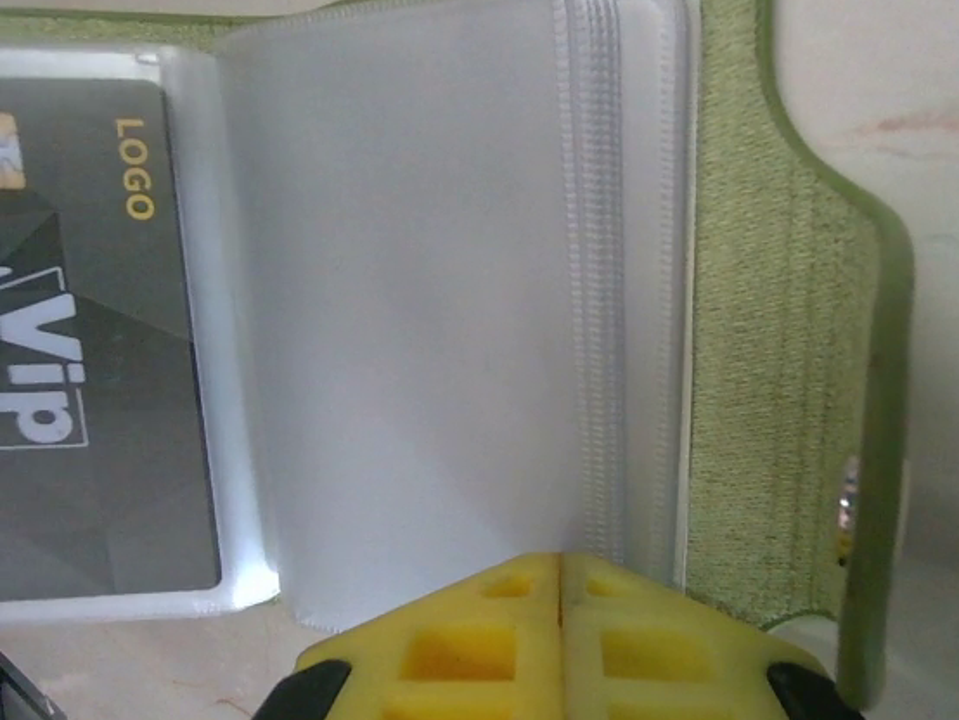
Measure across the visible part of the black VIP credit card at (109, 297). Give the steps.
True size ≈ 8.6 cm
Edge pixels: (109, 82), (109, 594)
Size in the image = 594 - 82 = 512 px
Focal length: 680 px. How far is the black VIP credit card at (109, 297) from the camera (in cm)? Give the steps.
Depth = focal length * true size / size in the image = 680 * 8.6 / 512 = 11.4 cm
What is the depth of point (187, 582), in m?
0.121
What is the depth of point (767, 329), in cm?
7.9
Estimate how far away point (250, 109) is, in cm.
10.2
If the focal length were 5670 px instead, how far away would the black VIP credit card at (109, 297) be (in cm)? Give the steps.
Depth = focal length * true size / size in the image = 5670 * 8.6 / 512 = 95.2 cm
